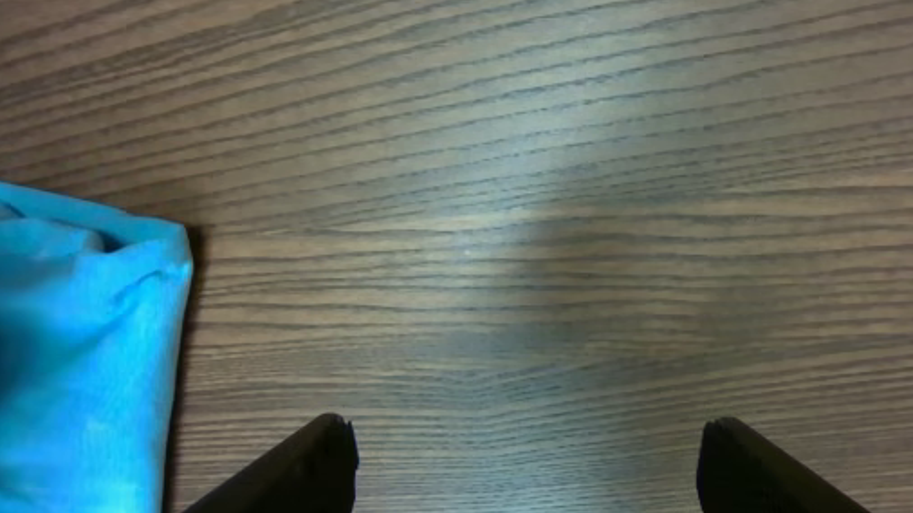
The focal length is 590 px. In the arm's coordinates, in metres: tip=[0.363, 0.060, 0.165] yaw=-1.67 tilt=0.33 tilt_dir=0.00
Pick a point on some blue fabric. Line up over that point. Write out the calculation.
Blue fabric: pixel (71, 270)
Where the gripper would land: (539, 270)
Error right in the picture ≈ -0.209 m
Error up in the picture ≈ -0.001 m
Picture right, in the arm's axes = (cos(yaw), sin(yaw)) = (cos(-1.67), sin(-1.67)) = (-0.099, -0.995)
Picture up, in the arm's axes = (-sin(yaw), cos(yaw)) = (0.995, -0.099)
Move = error right * picture right + error up * picture up = -0.209 * (-0.099, -0.995) + (-0.001) * (0.995, -0.099) = (0.020, 0.208) m
Goal = tip + move = (0.363, 0.060) + (0.020, 0.208) = (0.383, 0.268) m
Distance to move = sqrt(0.020^2 + 0.208^2) = 0.209 m
Lined up already (within 0.02 m)? 0.209 >= 0.02, so no
